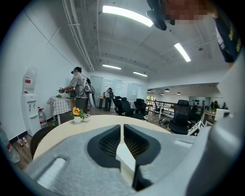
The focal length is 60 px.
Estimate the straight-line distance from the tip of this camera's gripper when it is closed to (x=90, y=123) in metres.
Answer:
0.505

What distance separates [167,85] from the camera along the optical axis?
352.2 cm

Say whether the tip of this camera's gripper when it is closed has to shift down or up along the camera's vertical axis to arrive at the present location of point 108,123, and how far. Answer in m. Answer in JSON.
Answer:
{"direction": "down", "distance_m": 0.217}

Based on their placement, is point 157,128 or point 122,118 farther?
point 122,118

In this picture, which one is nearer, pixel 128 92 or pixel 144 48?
pixel 144 48

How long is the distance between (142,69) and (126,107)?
4114 millimetres

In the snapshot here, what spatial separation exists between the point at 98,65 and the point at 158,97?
664.9 centimetres

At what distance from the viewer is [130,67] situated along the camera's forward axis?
14.999 ft

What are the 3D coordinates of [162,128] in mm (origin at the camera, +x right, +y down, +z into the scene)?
(447, 358, 519)

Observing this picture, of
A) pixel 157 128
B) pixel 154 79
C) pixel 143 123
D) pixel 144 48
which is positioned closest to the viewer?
pixel 157 128

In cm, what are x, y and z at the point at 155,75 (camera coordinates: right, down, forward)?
(310.5, -192.9, 465.6)

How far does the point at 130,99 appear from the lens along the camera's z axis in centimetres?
511.7

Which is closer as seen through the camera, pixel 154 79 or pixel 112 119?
pixel 112 119

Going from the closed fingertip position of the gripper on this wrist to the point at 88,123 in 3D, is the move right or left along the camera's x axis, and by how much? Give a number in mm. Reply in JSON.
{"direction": "left", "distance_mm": 316}

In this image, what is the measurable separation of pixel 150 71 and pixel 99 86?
4479 millimetres

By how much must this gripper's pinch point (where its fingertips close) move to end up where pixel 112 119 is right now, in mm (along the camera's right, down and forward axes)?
(-120, 219, 570)

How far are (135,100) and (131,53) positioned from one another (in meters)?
3.812

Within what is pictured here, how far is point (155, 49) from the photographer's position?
7.673 feet

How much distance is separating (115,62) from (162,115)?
17.031ft

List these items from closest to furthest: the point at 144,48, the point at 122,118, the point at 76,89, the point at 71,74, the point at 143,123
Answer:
the point at 143,123
the point at 122,118
the point at 76,89
the point at 71,74
the point at 144,48

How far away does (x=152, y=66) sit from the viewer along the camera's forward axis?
4037mm

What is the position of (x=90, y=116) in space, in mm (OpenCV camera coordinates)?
(-370, 238, 625)

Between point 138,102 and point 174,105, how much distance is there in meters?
1.244

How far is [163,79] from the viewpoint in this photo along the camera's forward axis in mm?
3891

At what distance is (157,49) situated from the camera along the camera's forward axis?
2.303 m

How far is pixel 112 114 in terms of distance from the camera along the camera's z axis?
2942mm

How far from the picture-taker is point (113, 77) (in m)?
4.614
